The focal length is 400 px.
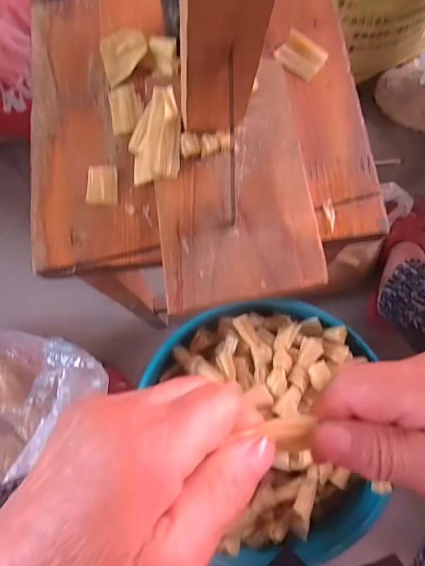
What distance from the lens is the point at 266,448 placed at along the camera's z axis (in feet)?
0.549

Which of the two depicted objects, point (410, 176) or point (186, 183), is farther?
point (410, 176)

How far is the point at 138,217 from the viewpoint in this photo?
0.890ft

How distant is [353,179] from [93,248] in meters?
0.183

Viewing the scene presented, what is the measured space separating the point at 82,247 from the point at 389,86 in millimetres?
710

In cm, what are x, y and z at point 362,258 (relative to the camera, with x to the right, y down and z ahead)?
(23.4, -3.8, 62.2)

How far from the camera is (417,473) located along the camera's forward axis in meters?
0.151

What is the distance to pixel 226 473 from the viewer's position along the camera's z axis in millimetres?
151

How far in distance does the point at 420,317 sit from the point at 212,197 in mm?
373

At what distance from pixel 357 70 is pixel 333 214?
1.907 feet

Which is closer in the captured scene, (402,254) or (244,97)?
(244,97)

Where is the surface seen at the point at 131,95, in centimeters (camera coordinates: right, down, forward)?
(-5.9, -13.6, 29.0)

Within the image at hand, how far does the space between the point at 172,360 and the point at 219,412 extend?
11.45 inches

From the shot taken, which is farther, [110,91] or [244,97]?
[110,91]

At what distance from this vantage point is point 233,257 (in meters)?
0.252

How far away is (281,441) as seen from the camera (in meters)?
0.171

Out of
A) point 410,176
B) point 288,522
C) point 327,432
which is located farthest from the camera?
point 410,176

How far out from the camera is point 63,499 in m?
0.132

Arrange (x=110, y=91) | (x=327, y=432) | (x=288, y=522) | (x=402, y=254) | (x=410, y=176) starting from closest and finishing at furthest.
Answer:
(x=327, y=432) → (x=110, y=91) → (x=288, y=522) → (x=402, y=254) → (x=410, y=176)

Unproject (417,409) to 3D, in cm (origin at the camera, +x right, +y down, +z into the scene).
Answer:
(7.9, 4.9, 15.4)

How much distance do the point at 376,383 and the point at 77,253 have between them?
19.7 cm

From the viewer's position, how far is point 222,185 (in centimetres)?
26.5

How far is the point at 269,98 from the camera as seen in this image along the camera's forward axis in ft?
0.917
